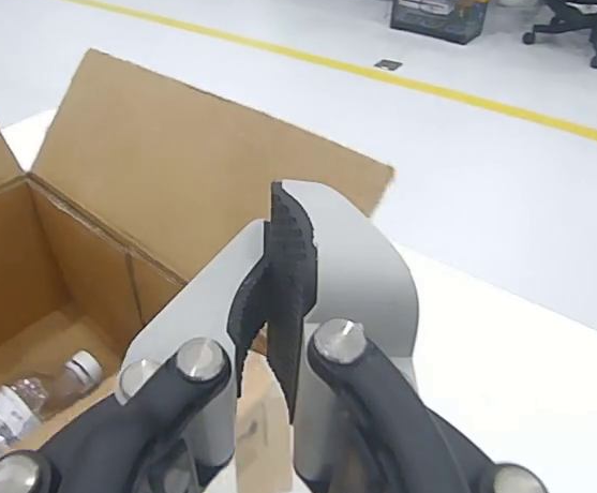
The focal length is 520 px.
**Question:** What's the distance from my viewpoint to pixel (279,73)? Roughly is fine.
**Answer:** roughly 2.4 metres

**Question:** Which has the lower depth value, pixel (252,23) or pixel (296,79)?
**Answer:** pixel (296,79)

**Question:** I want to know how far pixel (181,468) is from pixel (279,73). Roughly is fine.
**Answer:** roughly 2.5 metres

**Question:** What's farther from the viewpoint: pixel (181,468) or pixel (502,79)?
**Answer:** pixel (502,79)

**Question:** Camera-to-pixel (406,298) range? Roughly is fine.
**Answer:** roughly 0.1 metres

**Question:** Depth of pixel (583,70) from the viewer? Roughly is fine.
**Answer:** roughly 2.5 metres

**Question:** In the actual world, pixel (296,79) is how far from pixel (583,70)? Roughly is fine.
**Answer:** roughly 1.4 metres

